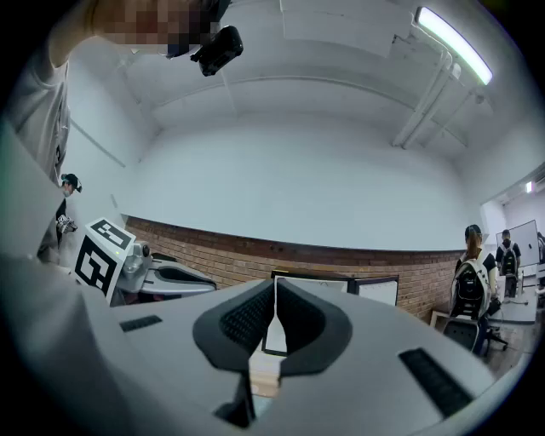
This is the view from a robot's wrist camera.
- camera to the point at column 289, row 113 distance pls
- ~1369 mm
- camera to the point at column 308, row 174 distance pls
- ~1084 mm
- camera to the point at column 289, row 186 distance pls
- ~1061 mm
